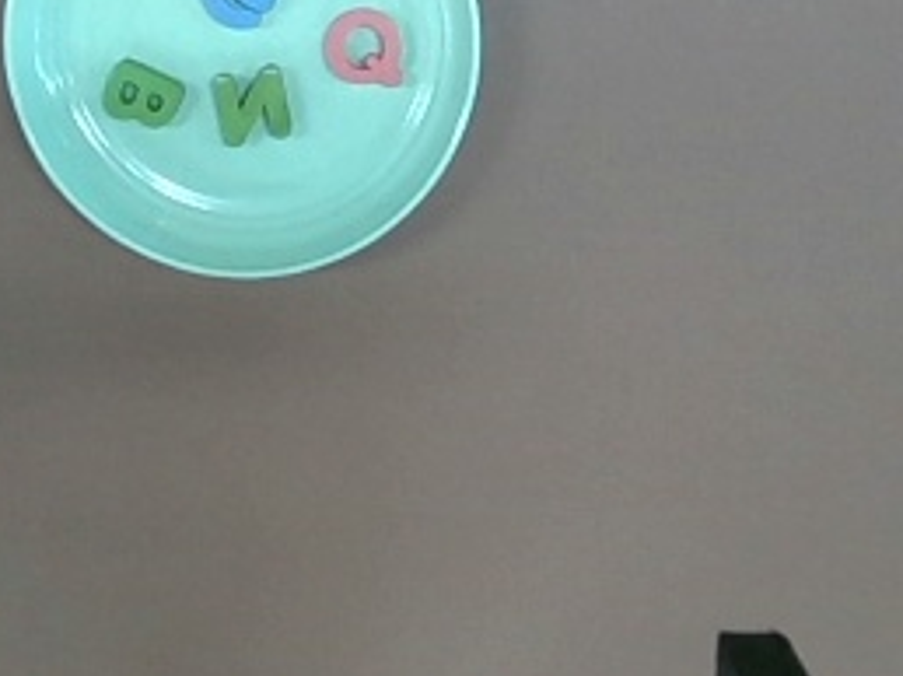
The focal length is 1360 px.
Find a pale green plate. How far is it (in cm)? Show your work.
Position in the image: (239, 22)
Opposite edges: (5, 40), (477, 40)
Size in the image = 477 - 5 = 472 px
True size ≈ 19.9 cm
Distance from the camera = focal length * true size / size in the image = 1360 * 19.9 / 472 = 57.3 cm
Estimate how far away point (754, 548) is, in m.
0.634
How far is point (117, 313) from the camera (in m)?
0.614
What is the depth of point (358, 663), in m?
0.647
